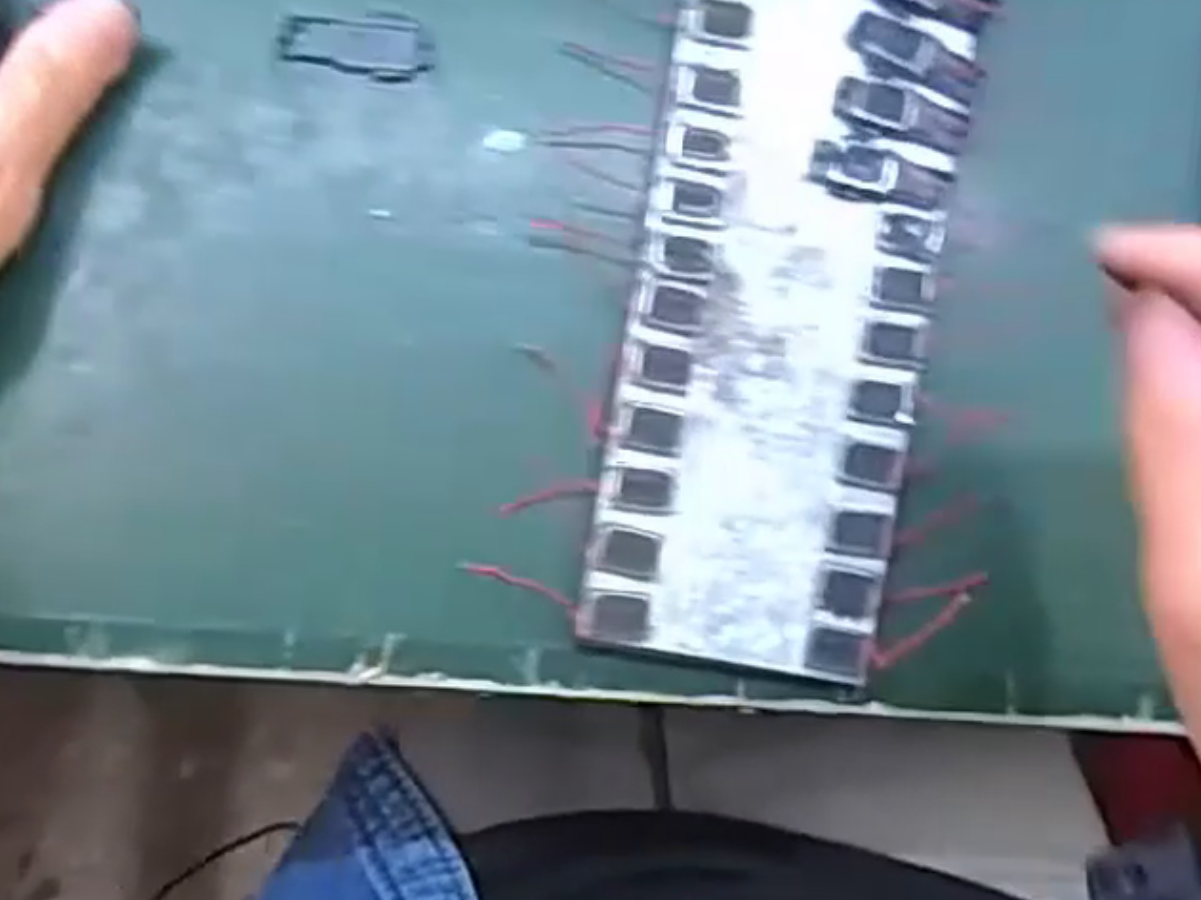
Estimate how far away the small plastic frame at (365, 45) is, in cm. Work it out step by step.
Edge pixels: (274, 41), (436, 53)
Real size ≈ 4.4 cm
Size in pixels = √((436 − 274)² + (53 − 41)²) = 162 px
Focal length ≈ 1260 px
Distance from the camera = focal length × real size ÷ size in pixels = 1260 × 4.4 ÷ 162 = 34.2 cm
